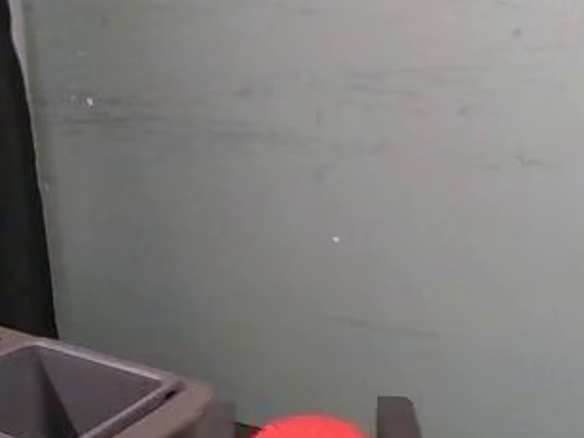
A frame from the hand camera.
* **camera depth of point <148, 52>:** 33 in
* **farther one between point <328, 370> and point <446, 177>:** point <328, 370>
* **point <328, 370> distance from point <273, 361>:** 3 in
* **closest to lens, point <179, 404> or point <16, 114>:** point <179, 404>
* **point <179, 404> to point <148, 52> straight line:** 27 in
